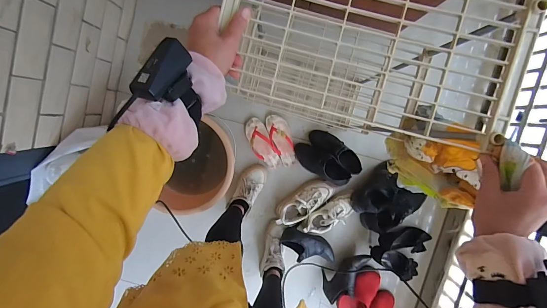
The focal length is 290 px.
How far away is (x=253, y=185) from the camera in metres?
1.21

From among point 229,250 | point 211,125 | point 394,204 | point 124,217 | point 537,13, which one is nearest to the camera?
point 124,217

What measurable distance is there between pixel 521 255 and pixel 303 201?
0.86 metres

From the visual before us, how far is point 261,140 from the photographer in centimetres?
121.0

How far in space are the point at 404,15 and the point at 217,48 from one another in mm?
259

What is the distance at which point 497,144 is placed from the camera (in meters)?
0.39

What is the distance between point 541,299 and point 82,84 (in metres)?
1.28

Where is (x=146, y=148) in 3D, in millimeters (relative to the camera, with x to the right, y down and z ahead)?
(-129, -6, 292)

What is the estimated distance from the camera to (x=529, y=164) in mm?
365

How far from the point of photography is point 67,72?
94.2cm

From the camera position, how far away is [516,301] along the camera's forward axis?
0.33 metres

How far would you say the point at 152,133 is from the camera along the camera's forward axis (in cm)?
30.2

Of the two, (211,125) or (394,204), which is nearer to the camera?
(211,125)

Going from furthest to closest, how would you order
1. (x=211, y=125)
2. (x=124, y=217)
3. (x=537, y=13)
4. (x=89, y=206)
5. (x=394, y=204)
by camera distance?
(x=394, y=204), (x=211, y=125), (x=537, y=13), (x=124, y=217), (x=89, y=206)

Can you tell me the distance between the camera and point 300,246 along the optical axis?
1.23m

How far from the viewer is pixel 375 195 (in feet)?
3.86

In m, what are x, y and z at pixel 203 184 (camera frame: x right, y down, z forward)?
(-0.260, 0.110, 1.072)

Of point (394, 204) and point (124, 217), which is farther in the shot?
point (394, 204)

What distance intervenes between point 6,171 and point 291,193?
965 millimetres

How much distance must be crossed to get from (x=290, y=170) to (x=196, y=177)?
408 mm

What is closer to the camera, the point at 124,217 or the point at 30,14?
the point at 124,217

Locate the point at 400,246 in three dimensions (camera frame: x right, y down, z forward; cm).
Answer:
(54.4, 39.7, 129.0)

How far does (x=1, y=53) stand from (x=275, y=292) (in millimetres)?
1083
